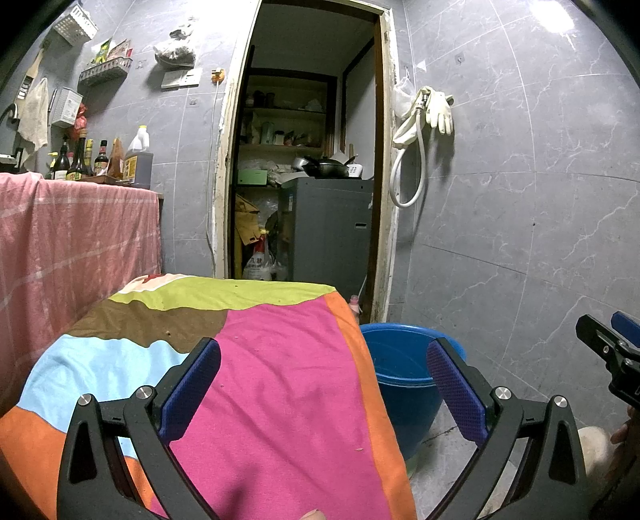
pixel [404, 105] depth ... 82.6cm
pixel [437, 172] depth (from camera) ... 87.1cm
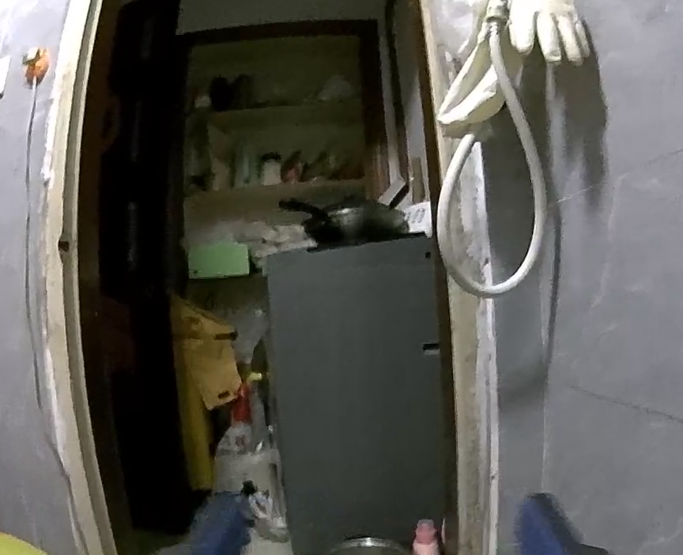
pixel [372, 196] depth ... 207.2cm
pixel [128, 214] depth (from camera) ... 152.0cm
